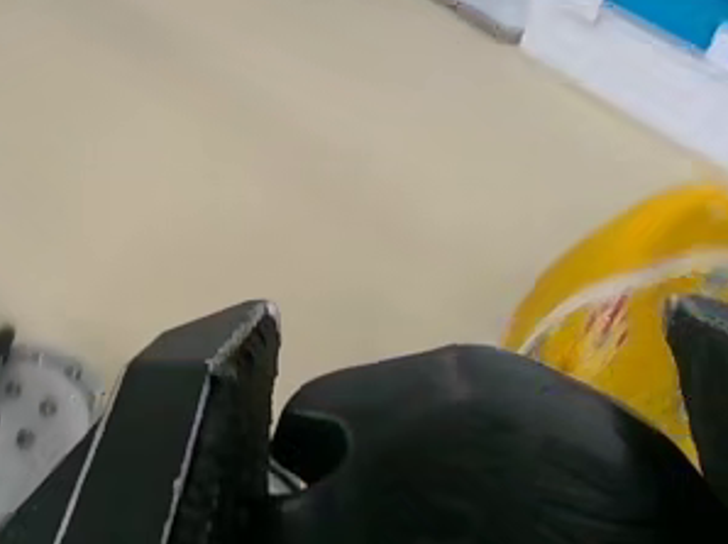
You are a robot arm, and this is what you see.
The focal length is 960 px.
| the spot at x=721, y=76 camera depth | 0.563 m |
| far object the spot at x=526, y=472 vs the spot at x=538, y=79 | The spot at x=538, y=79 |
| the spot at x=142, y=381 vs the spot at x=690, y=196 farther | The spot at x=690, y=196 |
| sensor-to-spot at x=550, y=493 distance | 0.074 m |
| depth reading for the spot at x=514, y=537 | 0.070 m |
